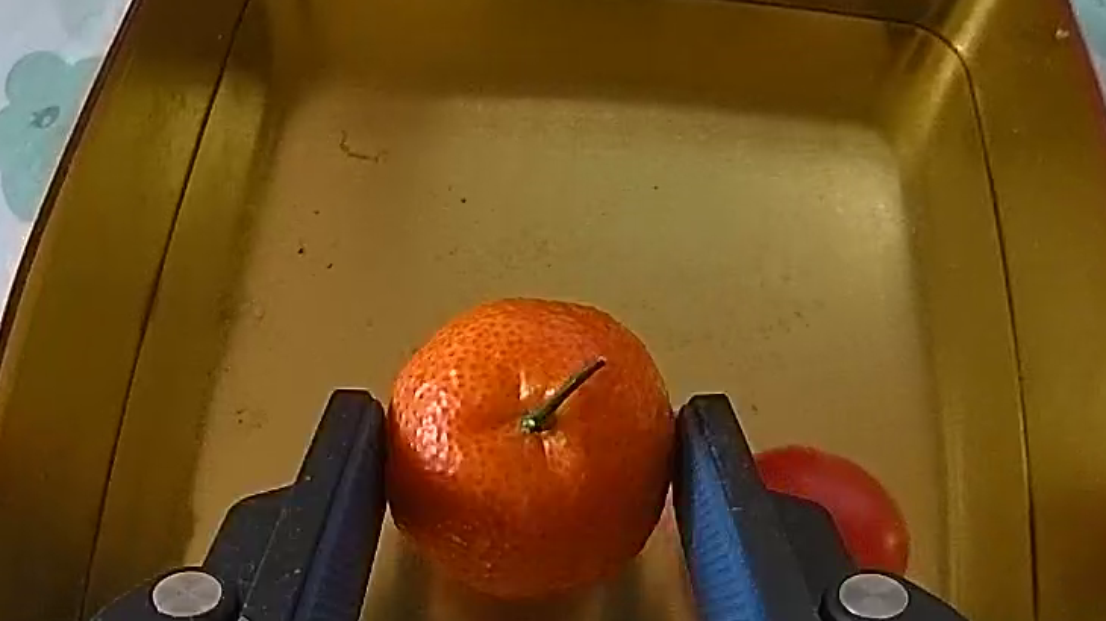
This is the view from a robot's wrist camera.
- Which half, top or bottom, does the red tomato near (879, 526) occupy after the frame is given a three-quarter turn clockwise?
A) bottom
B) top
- B) top
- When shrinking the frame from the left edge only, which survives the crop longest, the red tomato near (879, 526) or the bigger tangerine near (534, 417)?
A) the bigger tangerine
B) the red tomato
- B) the red tomato
